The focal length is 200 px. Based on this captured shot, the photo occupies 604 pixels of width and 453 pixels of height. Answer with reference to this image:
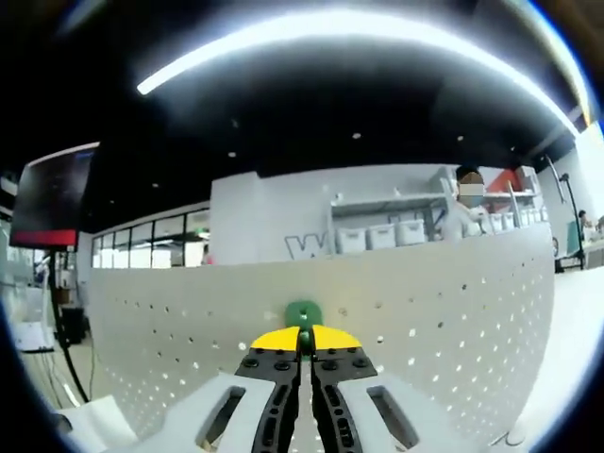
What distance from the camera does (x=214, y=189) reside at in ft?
9.119

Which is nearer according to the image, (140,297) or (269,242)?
(140,297)

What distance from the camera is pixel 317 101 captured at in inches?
73.06

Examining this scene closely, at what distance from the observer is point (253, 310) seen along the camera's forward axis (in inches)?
5.30

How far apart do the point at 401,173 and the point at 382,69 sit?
5.271 ft

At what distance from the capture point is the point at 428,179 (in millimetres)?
2559

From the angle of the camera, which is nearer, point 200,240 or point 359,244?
point 359,244

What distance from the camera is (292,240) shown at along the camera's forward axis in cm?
268.6

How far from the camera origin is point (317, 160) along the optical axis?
2815mm

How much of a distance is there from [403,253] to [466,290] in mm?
70

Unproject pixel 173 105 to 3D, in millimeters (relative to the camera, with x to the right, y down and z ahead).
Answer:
(-1460, -1413, 1499)

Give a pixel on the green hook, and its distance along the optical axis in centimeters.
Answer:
(303,314), 12.5 centimeters

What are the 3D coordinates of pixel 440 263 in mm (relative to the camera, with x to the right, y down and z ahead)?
(103, 23, 127)

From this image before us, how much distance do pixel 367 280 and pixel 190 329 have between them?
15.0 cm

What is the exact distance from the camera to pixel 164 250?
341.6 centimetres

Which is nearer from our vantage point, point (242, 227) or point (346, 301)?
point (346, 301)

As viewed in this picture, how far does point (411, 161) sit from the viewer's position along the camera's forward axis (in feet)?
9.262

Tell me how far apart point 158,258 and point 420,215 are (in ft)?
16.256
